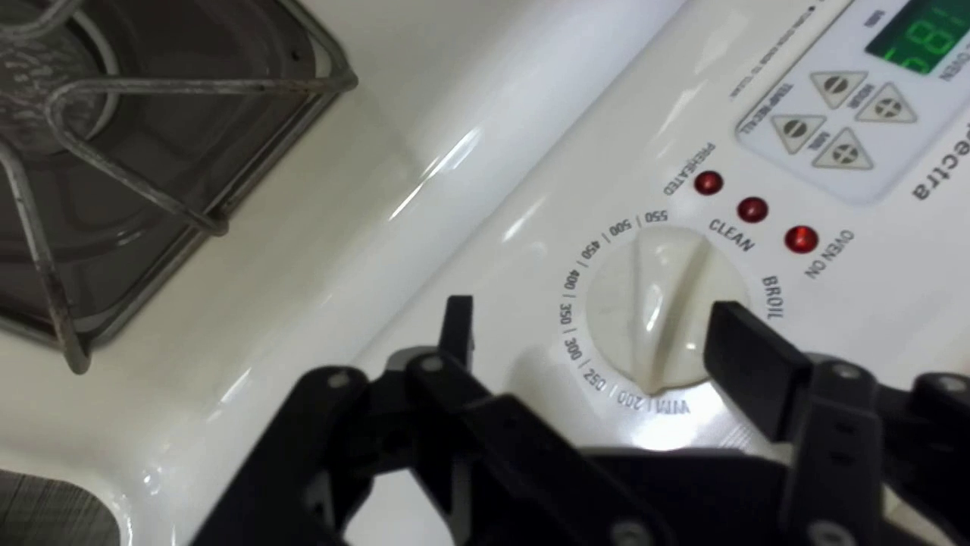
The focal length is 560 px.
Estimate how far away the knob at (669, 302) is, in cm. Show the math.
Actual span: about 5.3 cm
Edge pixels: (611, 367), (718, 250)
Span in the image = sqrt((718 - 611)^2 + (367 - 250)^2) = 159 px
Distance from the camera = focal length * actual span / span in the image = 560 * 5.3 / 159 = 18.7 cm
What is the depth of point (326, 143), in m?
0.330
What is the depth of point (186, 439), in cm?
35.5
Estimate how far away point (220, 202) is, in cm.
31.5
